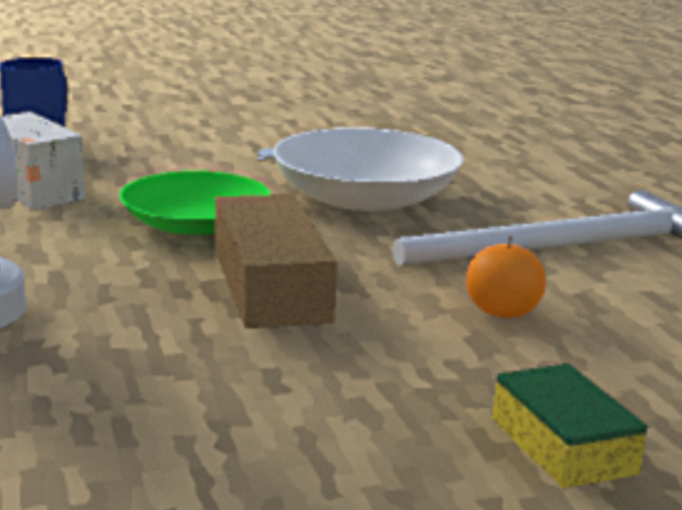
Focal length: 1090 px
Query: Depth to the spot at pixel column 426, row 486, please.
Result: about 673 mm
Query: Tell me the distance from the viewpoint to the bowl at column 185, row 200.
Result: about 1120 mm
Query: Tell me how far into the scene the spot at pixel column 93, row 235 sits, measured from the camera.
Result: about 1037 mm
Query: Could you estimate how far the sponge at column 568, row 424 is from the camera?
Result: about 681 mm
Query: closest to cam between the spot at pixel column 583, row 404 and the box at column 275, row 262?
Result: the spot at pixel column 583, row 404
Query: Is the spot at pixel column 352, row 187 farther from the camera than the spot at pixel column 53, row 110, or is it the other way around?
Result: the spot at pixel column 53, row 110
